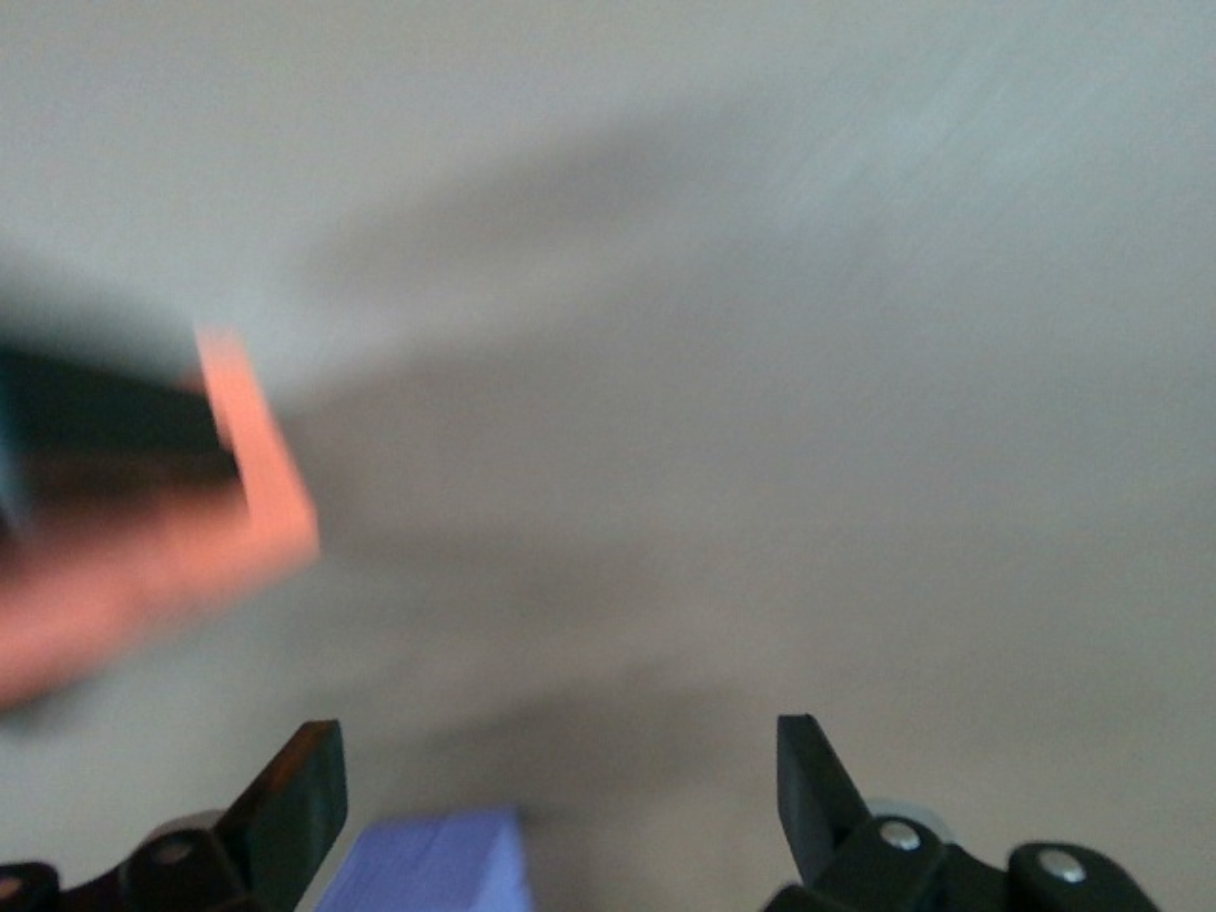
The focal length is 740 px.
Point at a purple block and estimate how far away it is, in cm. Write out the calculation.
Location: (458, 863)
Opposite edges: (346, 860), (523, 860)
Size in pixels = 523 − 346 = 177 px
Actual size ≈ 6.5 cm
Distance from the camera = focal length × actual size / size in pixels = 740 × 6.5 / 177 = 27.2 cm
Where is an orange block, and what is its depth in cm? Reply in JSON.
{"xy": [103, 578], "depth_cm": 18.2}
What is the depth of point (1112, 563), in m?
0.261
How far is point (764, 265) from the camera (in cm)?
25.3
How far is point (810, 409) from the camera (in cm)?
25.8
